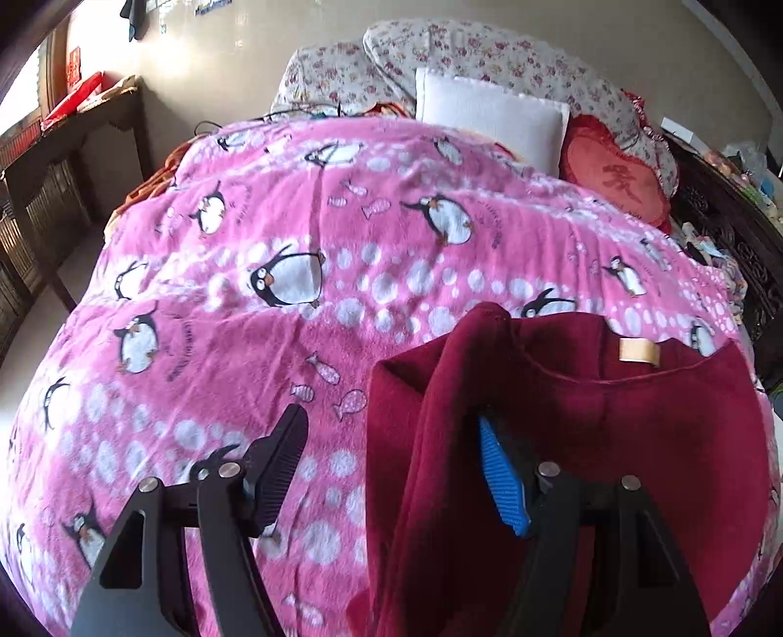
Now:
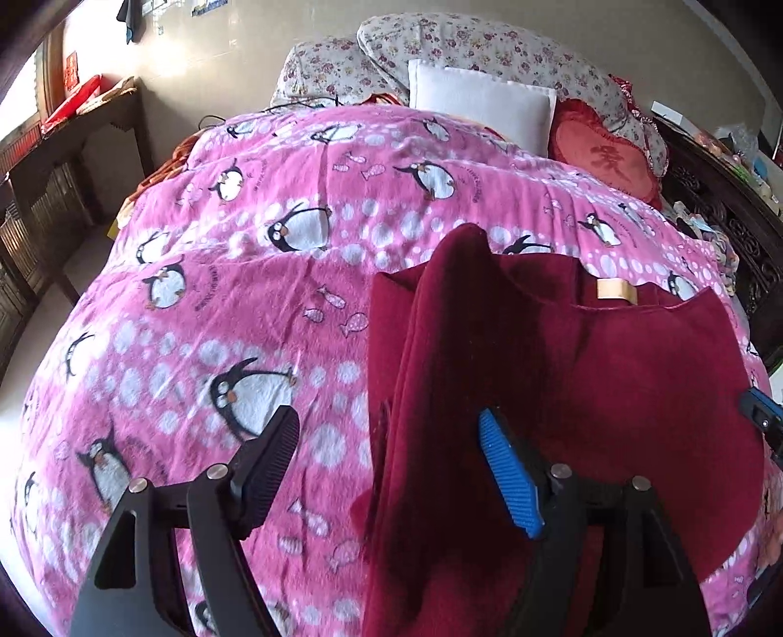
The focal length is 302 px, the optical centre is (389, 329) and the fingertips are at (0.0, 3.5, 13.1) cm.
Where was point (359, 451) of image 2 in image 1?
[355, 548]
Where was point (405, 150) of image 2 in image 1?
[414, 179]
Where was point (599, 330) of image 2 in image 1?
[622, 404]
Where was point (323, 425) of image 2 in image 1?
[316, 522]
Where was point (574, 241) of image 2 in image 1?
[598, 292]
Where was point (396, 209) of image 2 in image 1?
[402, 256]
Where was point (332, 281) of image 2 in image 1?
[324, 348]
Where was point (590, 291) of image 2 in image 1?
[613, 352]
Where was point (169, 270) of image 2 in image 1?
[141, 322]
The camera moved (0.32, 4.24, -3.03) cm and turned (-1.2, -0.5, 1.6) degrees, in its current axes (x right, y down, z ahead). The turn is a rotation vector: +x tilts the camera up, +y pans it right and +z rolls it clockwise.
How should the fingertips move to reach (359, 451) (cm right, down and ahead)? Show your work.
In image 1: (355, 548)
Lens distortion: too large to triangulate
Depth: about 15.6 cm
Right of the camera: about -1.6 cm
Down from the camera: about 6.7 cm
From the fingertips = (right, down, depth) - fingertips = (-1.6, 6.7, 15.6) - (0.0, 3.5, 13.1) = (-1.6, 3.2, 2.5) cm
Is that point where the fingertips would close? no
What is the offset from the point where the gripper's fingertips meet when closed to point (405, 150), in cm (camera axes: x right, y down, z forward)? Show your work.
In image 1: (414, 179)
Lens distortion: too large to triangulate
Depth: about 25.2 cm
Right of the camera: about 1.6 cm
Down from the camera: about -17.1 cm
From the fingertips = (right, down, depth) - fingertips = (1.6, -17.1, 25.2) - (0.0, 3.5, 13.1) = (1.6, -20.6, 12.1) cm
Is that point where the fingertips would close? no
